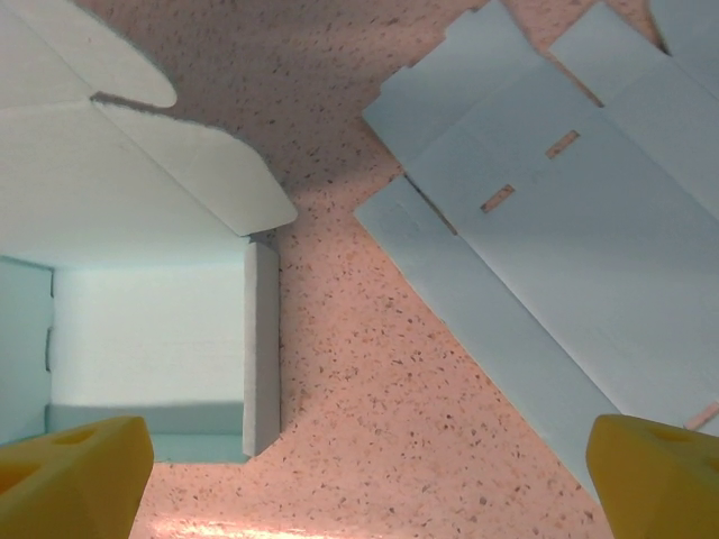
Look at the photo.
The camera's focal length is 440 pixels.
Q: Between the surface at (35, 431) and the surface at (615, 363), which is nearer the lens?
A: The surface at (615, 363).
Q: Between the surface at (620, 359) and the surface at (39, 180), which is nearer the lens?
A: The surface at (39, 180).
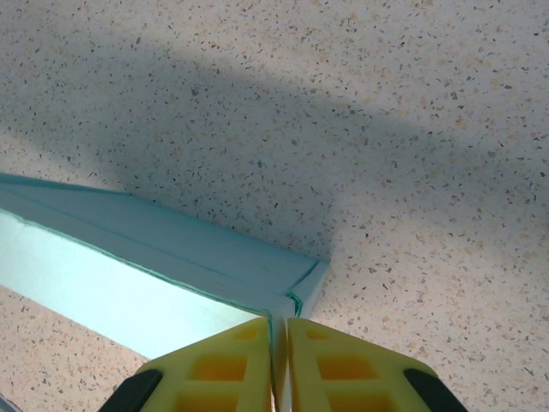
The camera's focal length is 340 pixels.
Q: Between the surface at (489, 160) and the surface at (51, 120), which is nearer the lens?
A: The surface at (489, 160).
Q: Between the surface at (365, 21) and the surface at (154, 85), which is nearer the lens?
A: The surface at (365, 21).
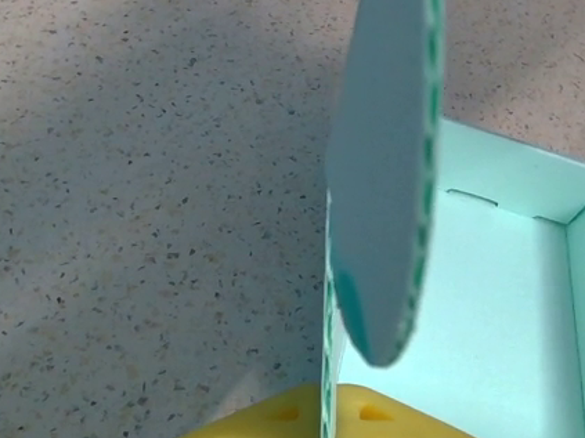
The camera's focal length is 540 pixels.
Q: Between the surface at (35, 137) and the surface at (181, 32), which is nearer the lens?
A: The surface at (35, 137).
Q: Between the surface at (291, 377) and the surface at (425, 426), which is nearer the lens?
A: The surface at (425, 426).
